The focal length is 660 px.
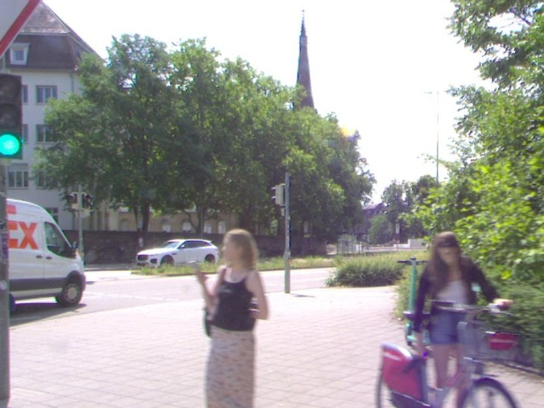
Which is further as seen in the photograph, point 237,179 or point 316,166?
point 316,166

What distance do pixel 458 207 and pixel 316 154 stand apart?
51620 mm

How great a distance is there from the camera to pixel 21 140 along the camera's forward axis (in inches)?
279

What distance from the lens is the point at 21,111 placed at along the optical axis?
709 centimetres

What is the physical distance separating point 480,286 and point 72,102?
50700 mm

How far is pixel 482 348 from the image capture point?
13.0ft

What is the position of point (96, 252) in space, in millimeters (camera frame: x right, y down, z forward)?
(-11941, 3346, 48670)

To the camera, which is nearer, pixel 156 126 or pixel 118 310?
pixel 118 310

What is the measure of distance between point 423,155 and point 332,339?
3.95 m

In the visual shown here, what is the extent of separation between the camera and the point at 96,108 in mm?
50110

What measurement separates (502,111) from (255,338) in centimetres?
849

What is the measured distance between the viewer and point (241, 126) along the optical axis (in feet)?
189

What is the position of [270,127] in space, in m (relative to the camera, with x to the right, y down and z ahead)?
(0.09, -6.03, 55.71)

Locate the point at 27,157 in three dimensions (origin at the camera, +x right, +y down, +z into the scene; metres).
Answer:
(-2.40, -0.43, 7.17)

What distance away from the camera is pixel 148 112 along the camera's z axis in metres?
51.6

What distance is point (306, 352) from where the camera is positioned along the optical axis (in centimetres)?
867

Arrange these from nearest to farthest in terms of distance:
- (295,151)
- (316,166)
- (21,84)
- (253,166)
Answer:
(21,84) → (253,166) → (295,151) → (316,166)

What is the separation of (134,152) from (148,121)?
2.44 metres

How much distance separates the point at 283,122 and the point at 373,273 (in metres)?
37.0

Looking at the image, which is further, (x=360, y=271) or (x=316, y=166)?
(x=316, y=166)

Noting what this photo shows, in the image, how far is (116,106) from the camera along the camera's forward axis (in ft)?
176

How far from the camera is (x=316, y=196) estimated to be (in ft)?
225

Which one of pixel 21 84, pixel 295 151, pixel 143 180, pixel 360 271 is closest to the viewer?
pixel 21 84
